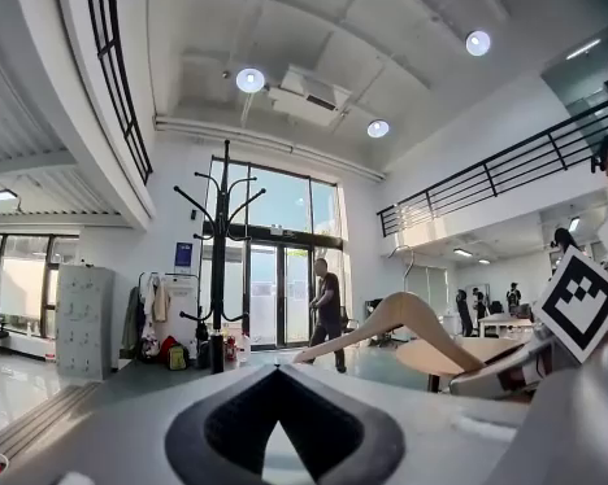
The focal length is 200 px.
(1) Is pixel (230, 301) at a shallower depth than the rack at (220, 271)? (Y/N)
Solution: N
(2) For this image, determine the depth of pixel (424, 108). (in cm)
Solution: ~419.9 centimetres
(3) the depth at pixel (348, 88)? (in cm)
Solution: ~395.6 centimetres
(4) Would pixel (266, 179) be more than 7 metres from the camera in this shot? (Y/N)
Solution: N
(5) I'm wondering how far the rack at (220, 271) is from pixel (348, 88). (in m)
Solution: ~5.091 metres
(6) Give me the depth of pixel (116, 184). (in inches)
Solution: ~62.5 inches
